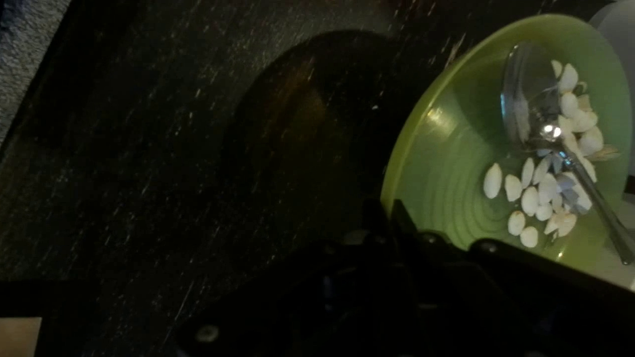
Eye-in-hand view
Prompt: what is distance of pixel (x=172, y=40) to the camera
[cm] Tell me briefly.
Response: Pixel (x=172, y=40) sits about 17.5 cm away.

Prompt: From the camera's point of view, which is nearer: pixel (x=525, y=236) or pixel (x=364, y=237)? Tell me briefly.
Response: Pixel (x=364, y=237), I think.

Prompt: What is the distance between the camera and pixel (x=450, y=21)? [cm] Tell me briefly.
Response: Its depth is about 25.5 cm.

